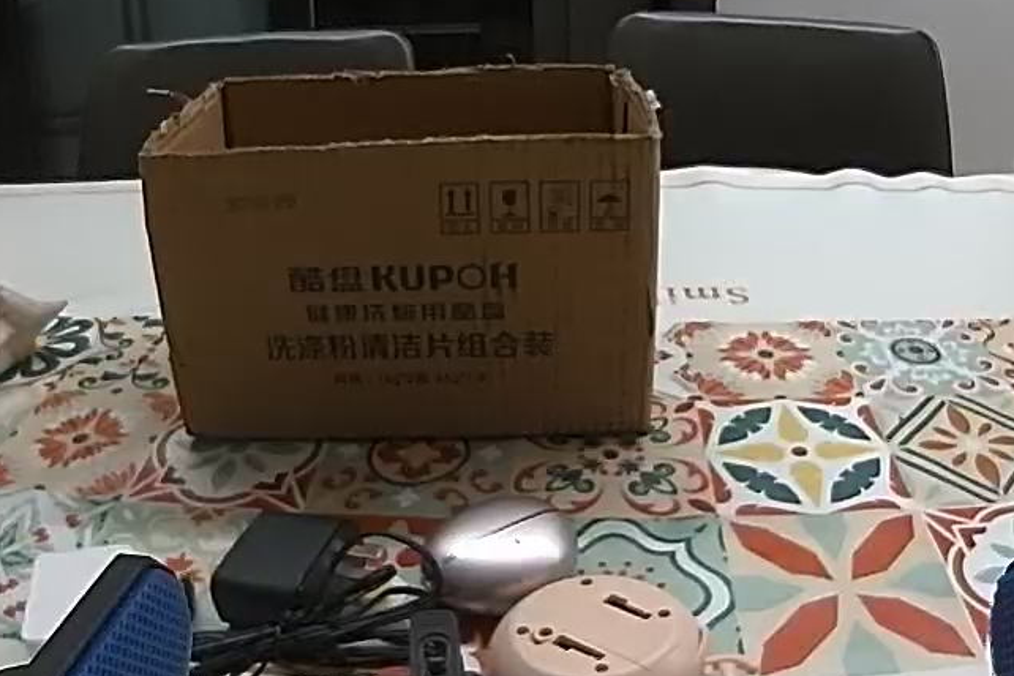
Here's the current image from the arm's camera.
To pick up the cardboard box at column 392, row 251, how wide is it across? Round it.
23cm

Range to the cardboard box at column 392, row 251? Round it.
41cm

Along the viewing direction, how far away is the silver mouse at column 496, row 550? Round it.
35cm

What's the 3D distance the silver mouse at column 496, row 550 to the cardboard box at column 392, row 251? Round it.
14cm

